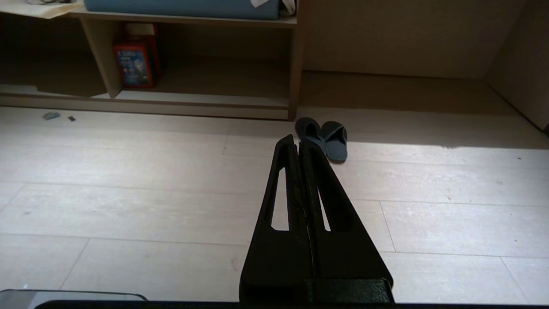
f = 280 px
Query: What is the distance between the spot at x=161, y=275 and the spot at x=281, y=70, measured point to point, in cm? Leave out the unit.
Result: 113.6
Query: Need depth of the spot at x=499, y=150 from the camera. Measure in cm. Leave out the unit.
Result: 118.9
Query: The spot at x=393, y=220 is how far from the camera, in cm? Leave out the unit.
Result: 89.8
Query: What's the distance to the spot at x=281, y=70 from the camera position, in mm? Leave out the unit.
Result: 1492
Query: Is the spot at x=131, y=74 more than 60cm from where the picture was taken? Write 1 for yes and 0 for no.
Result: 1
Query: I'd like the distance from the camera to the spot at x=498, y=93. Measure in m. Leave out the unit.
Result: 1.550
